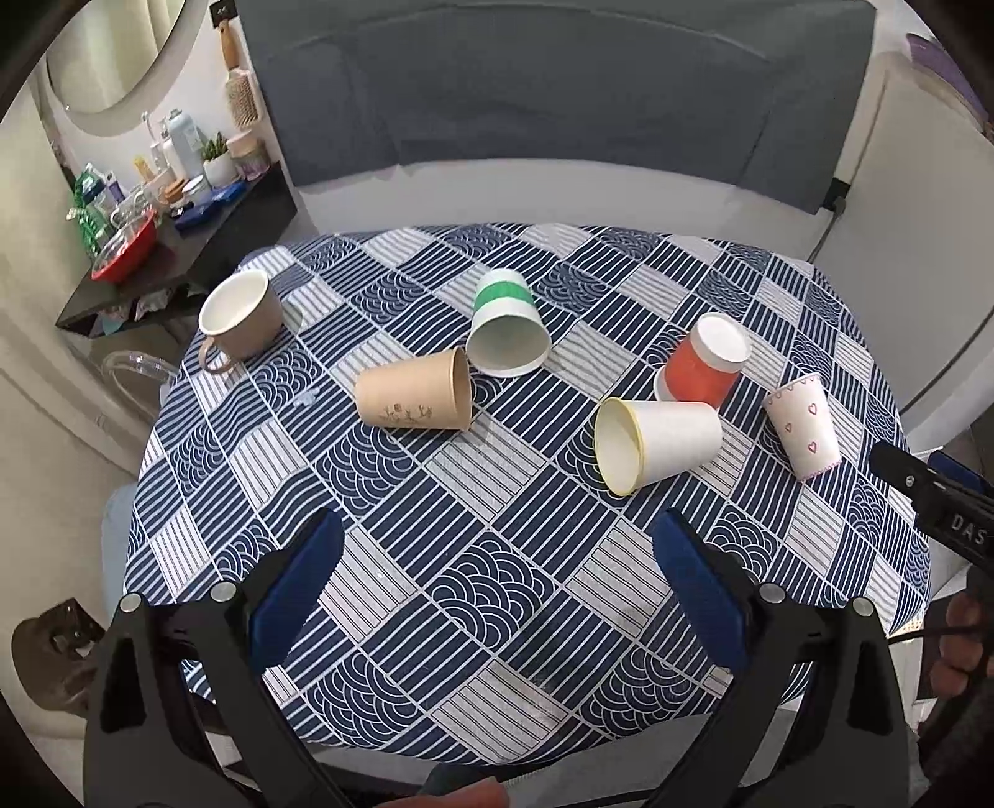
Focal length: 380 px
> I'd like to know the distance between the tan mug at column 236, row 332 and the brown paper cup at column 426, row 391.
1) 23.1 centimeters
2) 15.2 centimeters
1
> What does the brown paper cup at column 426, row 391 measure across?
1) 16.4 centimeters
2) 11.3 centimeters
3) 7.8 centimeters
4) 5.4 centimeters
4
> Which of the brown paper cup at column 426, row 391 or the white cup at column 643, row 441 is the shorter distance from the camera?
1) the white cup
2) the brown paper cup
1
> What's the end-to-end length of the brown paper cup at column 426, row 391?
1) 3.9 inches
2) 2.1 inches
1
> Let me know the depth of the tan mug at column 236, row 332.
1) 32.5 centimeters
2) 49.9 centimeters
1
